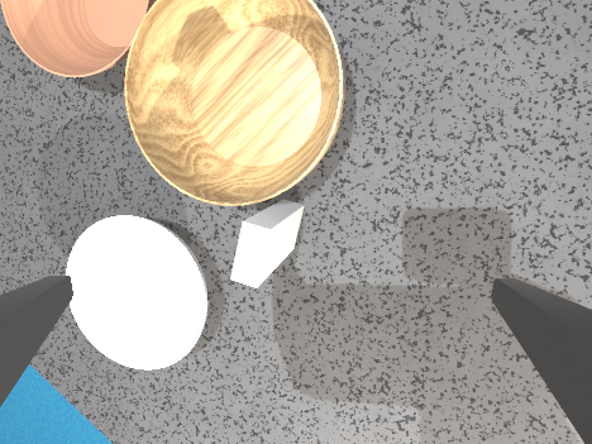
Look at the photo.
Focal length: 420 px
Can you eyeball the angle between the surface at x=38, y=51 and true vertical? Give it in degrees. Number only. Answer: 22
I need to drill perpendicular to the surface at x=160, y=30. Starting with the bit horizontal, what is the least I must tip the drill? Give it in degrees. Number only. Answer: 9
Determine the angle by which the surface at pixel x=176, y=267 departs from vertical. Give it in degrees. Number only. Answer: 89
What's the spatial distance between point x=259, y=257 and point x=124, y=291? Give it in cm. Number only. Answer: 19.1
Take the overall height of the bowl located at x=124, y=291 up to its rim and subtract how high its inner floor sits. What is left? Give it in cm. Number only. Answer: 3.8
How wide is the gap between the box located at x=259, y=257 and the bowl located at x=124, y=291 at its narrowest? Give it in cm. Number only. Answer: 4.7
